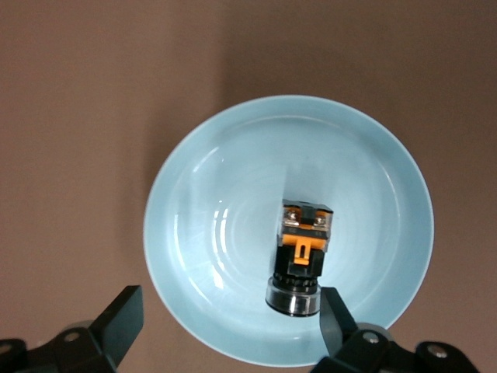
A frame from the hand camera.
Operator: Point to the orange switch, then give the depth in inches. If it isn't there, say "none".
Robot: (301,257), 7 in
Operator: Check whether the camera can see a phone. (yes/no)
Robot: no
